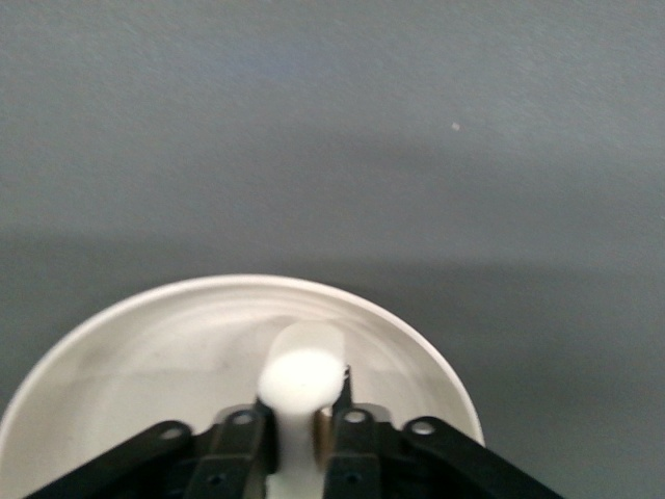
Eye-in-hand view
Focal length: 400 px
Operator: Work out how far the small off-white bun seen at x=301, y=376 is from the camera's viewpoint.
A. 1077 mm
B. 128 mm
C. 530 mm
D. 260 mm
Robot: B. 128 mm
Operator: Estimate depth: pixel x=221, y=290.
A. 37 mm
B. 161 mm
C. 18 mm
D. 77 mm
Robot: B. 161 mm
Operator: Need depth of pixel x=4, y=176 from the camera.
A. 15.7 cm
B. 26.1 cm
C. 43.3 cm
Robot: A. 15.7 cm
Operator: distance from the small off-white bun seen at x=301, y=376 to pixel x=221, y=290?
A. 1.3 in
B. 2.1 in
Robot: B. 2.1 in
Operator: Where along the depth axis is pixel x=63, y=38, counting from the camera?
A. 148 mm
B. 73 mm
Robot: A. 148 mm
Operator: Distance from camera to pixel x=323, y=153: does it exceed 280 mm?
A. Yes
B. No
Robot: B. No
